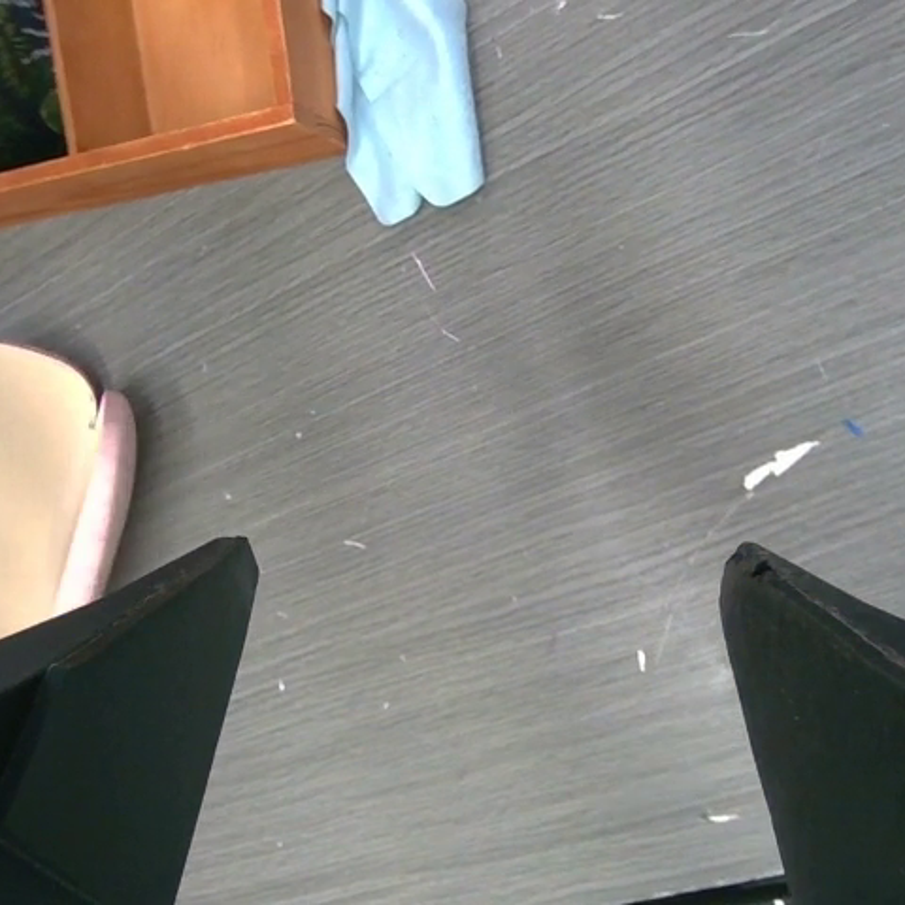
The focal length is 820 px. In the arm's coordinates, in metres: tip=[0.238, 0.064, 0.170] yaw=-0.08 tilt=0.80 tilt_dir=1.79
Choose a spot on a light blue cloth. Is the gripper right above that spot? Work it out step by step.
Light blue cloth: at (413, 161)
Where the gripper would land: (610, 460)
Offset right in the image ≈ -0.072 m
Offset up in the image ≈ 0.110 m
Image right, in the arm's axes = (cos(yaw), sin(yaw)) = (cos(-0.08), sin(-0.08)) = (0.997, -0.080)
Image up, in the arm's axes = (-sin(yaw), cos(yaw)) = (0.080, 0.997)
Move = offset right × image right + offset up × image up = -0.072 × (0.997, -0.080) + 0.110 × (0.080, 0.997) = (-0.063, 0.115) m
Target = tip + move = (0.238, 0.064) + (-0.063, 0.115) = (0.175, 0.179) m
Length of the move = √((-0.063)² + 0.115²) = 0.131 m
Lined up (within 0.02 m)? 0.131 ≥ 0.02, so no
